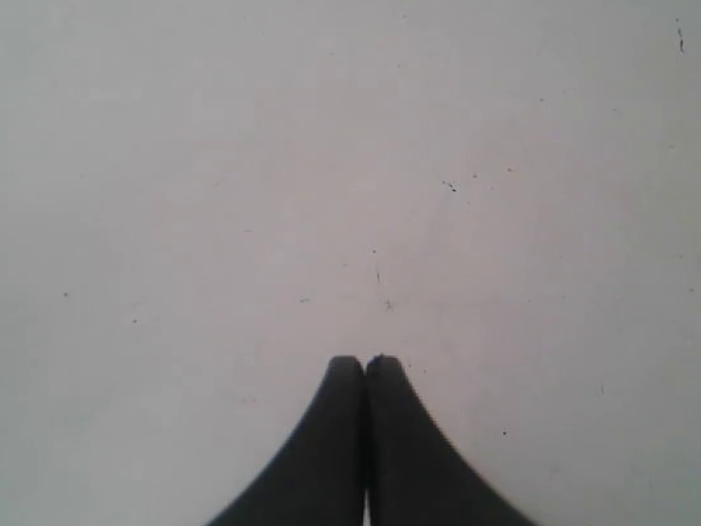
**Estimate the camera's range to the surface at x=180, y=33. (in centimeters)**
Approximately 38.4 cm.

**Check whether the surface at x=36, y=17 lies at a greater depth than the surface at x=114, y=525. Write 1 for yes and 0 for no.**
1

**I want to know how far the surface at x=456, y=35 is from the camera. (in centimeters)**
Approximately 41.3 cm.

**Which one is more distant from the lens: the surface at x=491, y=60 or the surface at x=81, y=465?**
The surface at x=491, y=60.

